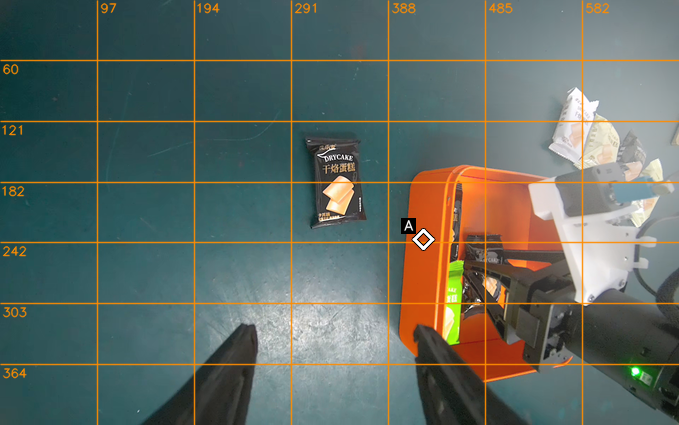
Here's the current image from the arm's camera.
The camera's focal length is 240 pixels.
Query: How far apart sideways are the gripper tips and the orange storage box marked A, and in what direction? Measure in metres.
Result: right: 0.082 meters
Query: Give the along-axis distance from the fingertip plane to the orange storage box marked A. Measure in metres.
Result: 0.125 meters
